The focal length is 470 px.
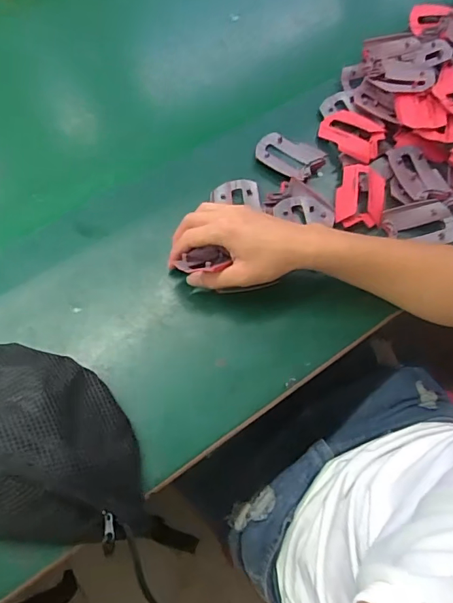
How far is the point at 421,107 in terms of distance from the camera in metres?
0.584

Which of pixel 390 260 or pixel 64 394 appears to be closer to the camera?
pixel 64 394

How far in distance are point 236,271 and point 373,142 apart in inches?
10.22

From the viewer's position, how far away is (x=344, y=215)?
53.7 cm

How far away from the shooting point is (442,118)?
1.825ft

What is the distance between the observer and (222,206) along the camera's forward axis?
482mm

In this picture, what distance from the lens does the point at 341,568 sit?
43.8 centimetres

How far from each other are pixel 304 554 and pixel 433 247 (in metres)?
0.335

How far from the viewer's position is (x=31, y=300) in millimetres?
491

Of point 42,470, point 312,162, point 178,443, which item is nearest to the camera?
point 42,470

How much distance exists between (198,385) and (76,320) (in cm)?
14.1

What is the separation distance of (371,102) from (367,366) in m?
0.333

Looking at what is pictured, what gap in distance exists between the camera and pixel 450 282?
0.469 m

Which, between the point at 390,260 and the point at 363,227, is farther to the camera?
the point at 363,227

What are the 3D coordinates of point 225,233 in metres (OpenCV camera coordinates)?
(-0.001, -0.064, 0.446)

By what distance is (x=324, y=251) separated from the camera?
1.496ft

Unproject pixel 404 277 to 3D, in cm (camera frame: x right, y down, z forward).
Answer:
(17.4, -2.4, 46.6)

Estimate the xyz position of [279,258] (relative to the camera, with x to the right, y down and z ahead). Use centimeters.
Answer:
(5.0, -4.1, 45.1)

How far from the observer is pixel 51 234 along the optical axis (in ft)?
1.702

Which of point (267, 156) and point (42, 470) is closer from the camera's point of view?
point (42, 470)

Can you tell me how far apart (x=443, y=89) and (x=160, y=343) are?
459 mm

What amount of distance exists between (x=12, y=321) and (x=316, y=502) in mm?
365

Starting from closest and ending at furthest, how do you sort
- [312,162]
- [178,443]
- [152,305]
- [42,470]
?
[42,470] → [178,443] → [152,305] → [312,162]
